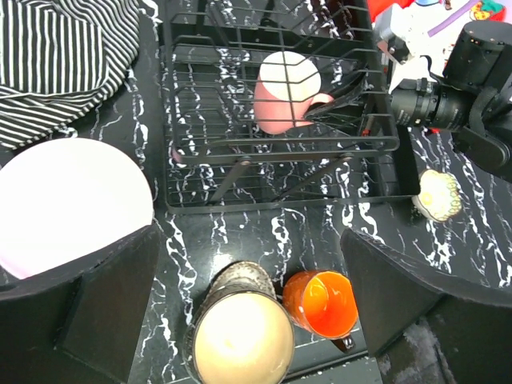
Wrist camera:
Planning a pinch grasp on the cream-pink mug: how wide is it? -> approx. 9.8 centimetres
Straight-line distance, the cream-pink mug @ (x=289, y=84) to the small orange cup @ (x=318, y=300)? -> approx. 32.0 centimetres
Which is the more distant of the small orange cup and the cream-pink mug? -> the small orange cup
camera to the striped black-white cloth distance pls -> approx. 42.7 centimetres
